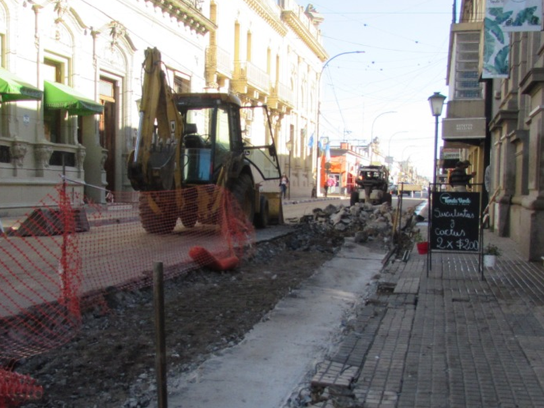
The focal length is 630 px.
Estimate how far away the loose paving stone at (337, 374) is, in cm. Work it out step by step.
Endpoints: (315, 373), (356, 376)
Real size ≈ 28.3 cm
Size in the image = √((356 − 315)² + (376 − 373)²) = 41 px
Depth = focal length × real size ÷ size in the image = 630 × 28.3 ÷ 41 = 434.9 cm
